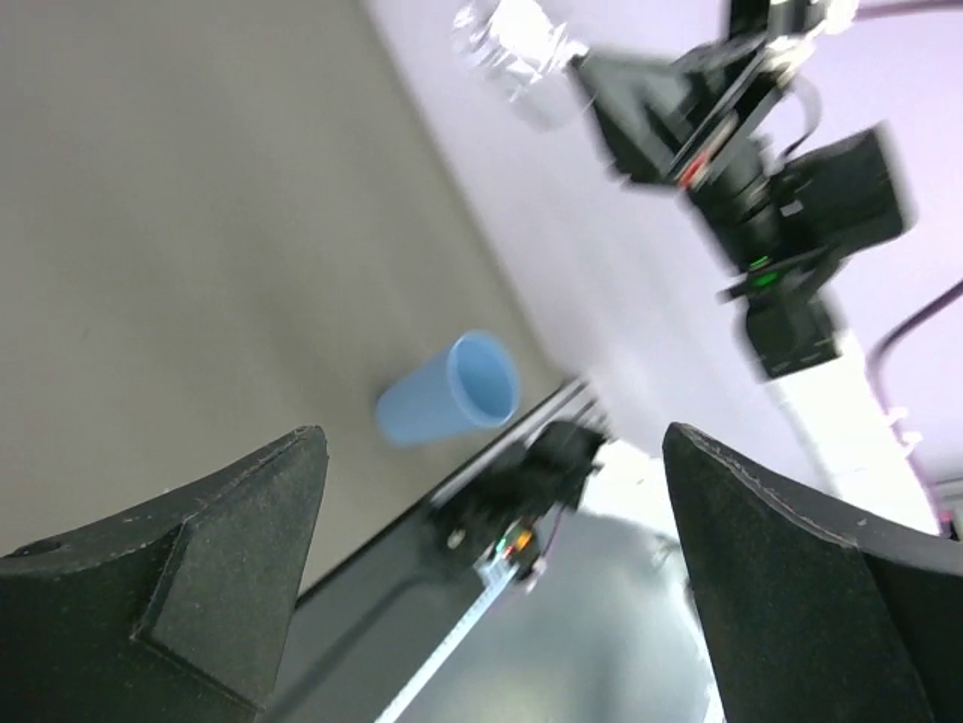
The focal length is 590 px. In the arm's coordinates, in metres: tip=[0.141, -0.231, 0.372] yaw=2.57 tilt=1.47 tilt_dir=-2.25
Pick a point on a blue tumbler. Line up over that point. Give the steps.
Blue tumbler: at (432, 399)
Going straight down, the gripper lands at: (79, 602)
Error right in the image ≈ 0.199 m
Error up in the image ≈ 0.188 m
Image right, in the arm's axes = (cos(yaw), sin(yaw)) = (cos(2.57), sin(2.57)) = (-0.841, 0.541)
Image up, in the arm's axes = (-sin(yaw), cos(yaw)) = (-0.541, -0.841)
Move = error right · image right + error up · image up = 0.199 · (-0.841, 0.541) + 0.188 · (-0.541, -0.841) = (-0.269, -0.050) m
Goal = tip + move = (0.141, -0.231) + (-0.269, -0.050) = (-0.128, -0.281) m
Length of the move = √((-0.269)² + (-0.050)²) = 0.274 m
Lined up already (within 0.02 m)? 0.274 ≥ 0.02, so no
